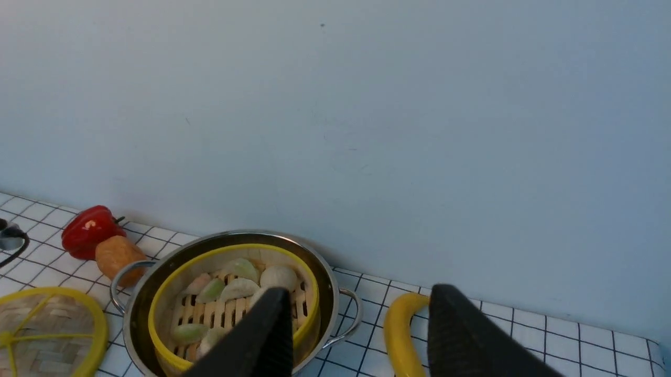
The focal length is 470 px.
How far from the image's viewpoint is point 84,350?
659 mm

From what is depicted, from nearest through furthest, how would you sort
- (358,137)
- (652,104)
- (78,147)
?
(652,104)
(358,137)
(78,147)

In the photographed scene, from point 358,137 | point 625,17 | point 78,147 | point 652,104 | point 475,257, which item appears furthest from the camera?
point 78,147

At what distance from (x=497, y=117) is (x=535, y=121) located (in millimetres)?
42

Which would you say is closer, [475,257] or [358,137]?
[358,137]

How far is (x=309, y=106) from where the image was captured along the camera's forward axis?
0.623 meters

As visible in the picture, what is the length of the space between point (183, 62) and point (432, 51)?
333 millimetres

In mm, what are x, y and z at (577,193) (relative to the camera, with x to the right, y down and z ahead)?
(286, -5, 590)

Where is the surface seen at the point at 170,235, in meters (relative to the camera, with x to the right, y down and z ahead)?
(-0.314, 0.070, 0.856)

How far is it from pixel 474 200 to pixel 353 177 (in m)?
0.168

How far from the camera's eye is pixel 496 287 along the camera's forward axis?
2.366 ft

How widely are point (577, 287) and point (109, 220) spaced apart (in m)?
0.739

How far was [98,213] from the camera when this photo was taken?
792 millimetres

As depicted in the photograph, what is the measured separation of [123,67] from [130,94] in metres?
0.042

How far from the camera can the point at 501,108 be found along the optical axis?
1.809ft

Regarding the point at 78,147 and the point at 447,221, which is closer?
the point at 447,221

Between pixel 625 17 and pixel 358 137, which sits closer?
pixel 625 17

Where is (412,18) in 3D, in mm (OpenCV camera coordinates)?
(73, -195, 519)

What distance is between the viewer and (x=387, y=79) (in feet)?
1.869

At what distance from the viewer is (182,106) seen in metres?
0.685

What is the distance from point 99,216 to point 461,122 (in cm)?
60.0

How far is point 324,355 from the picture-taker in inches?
26.12

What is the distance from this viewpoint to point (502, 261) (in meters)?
0.687
